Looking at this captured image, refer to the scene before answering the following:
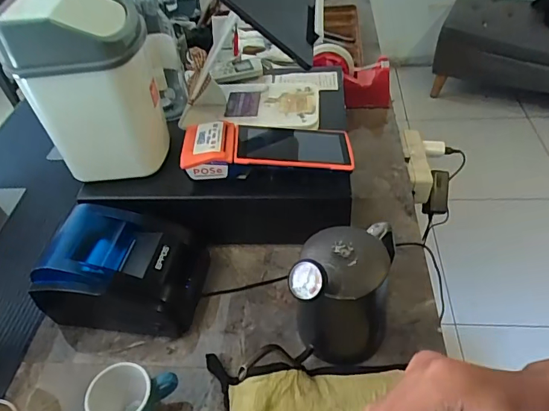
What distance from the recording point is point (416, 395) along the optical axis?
0.764 ft

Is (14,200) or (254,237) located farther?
(14,200)

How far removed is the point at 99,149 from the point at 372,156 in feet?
1.424

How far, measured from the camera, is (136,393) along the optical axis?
479mm

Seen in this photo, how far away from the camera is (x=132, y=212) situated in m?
0.559

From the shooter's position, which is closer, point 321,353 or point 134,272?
point 321,353

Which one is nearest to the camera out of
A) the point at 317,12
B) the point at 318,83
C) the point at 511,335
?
the point at 317,12

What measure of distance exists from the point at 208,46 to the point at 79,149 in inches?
13.61

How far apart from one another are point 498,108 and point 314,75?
190.8 cm

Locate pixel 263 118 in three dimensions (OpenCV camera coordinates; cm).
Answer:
(-1.6, -12.8, 65.0)

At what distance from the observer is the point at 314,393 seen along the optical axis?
46.4 cm

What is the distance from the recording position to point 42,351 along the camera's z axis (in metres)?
0.536

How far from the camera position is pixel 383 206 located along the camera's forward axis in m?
0.676

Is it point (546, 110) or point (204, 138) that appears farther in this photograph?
point (546, 110)

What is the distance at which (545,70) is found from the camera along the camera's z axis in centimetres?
215.6

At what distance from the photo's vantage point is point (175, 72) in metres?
0.691

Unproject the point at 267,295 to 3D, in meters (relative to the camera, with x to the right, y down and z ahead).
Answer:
(-0.009, 0.116, 0.570)

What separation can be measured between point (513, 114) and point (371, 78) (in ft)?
5.959

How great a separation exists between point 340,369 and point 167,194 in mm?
301

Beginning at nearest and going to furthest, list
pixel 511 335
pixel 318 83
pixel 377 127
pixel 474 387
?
pixel 474 387, pixel 318 83, pixel 377 127, pixel 511 335

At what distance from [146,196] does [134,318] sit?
0.157m

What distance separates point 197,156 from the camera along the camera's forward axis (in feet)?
1.782

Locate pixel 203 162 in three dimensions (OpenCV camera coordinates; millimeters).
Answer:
(-87, -53, 542)
